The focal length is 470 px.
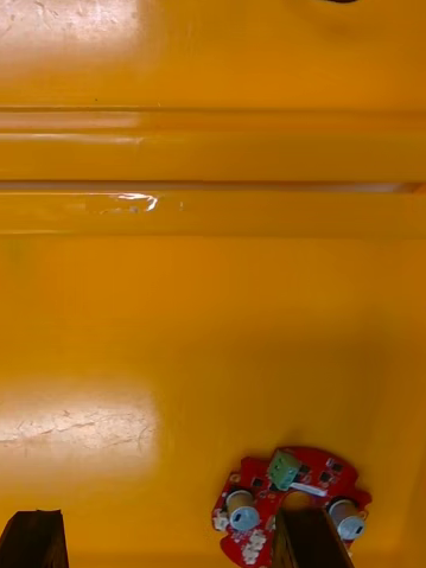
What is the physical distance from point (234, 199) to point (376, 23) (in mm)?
107

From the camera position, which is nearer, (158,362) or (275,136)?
(275,136)

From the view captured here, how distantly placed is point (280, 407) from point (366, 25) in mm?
183

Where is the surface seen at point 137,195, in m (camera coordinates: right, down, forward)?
(-0.024, -0.028, 0.147)

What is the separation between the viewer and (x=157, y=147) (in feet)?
0.47

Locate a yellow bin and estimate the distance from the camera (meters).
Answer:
[77, 326], 0.231 meters

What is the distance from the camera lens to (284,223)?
6.07 inches

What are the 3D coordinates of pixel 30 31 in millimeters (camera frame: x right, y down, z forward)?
(-73, -102, 184)

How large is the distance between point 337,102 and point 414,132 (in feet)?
0.21

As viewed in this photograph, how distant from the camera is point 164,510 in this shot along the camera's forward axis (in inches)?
10.94

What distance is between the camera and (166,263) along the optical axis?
223 millimetres

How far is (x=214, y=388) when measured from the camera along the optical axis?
0.25 metres

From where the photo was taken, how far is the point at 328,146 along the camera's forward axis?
0.15 meters

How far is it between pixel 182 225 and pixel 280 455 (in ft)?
0.54

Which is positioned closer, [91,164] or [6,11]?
[91,164]

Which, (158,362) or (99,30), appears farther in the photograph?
(158,362)

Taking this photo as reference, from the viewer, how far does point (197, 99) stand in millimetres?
199

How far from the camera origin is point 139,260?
0.726ft
